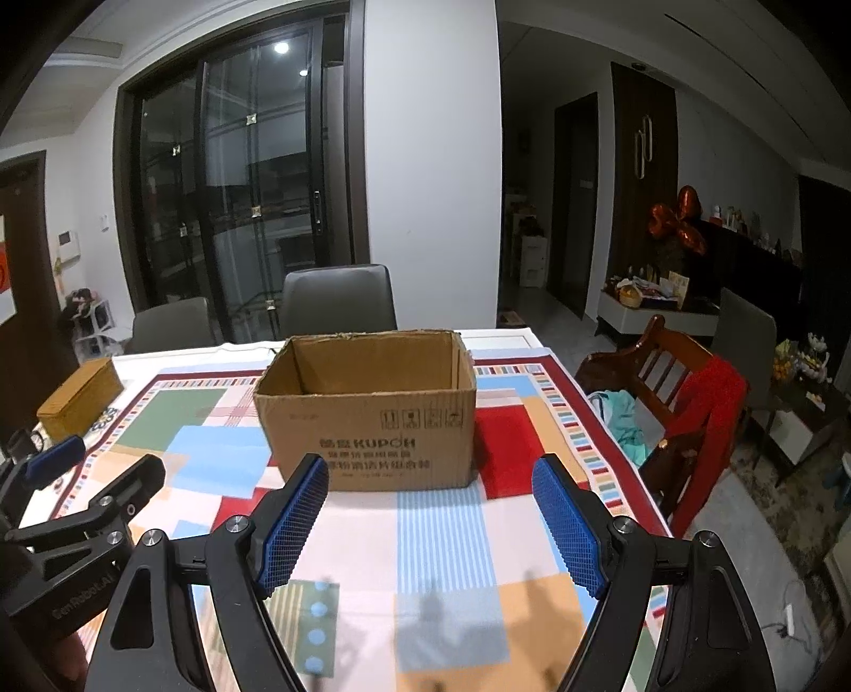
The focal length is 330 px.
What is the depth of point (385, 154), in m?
1.191
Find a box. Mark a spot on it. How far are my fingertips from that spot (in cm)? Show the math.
Where the fingertips would meet: at (433, 457), depth ≈ 12.9 cm
Box: at (385, 404), depth ≈ 31.3 cm
Forward = object depth - fingertip depth = 31.3 - 12.9 = 18.4 cm
Right of the fingertips ≈ -4.4 cm
Down from the fingertips ≈ 0.0 cm
Straight-line distance = √(forward² + right² + down²) = √(18.4² + (-4.4)² + 0.0²) = 18.9 cm
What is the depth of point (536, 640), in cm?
21.5
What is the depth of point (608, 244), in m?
2.171
